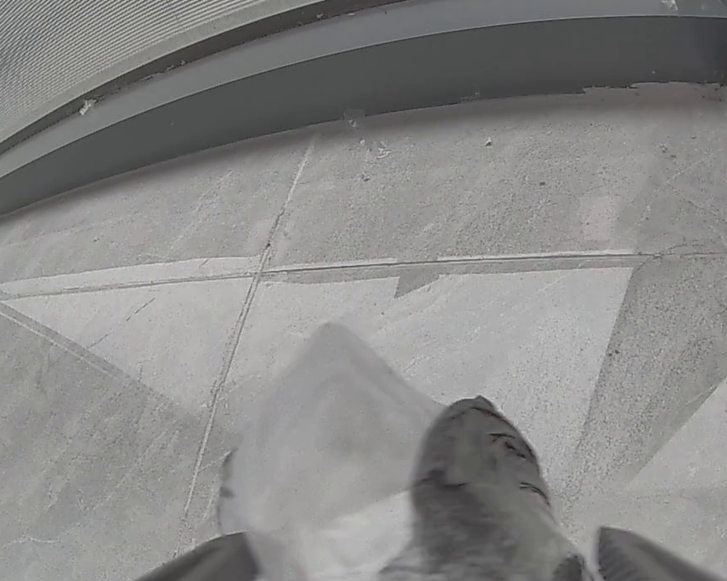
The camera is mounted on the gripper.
A straight line from the surface at [719, 148] to the surface at [602, 344] would be 13 centimeters long.
A straight line from the surface at [562, 51] to the surface at [524, 267] would be 13 centimeters long.
A straight line from the surface at [211, 2] to the surface at [215, 192] would be 21 centimeters long.
The distance between the lens and the surface at [719, 148] is 17 centimeters.
In camera coordinates, the surface at [602, 344] has a depth of 14 centimeters.
Of the two, the surface at [524, 267] and the surface at [215, 192], the farther is the surface at [215, 192].
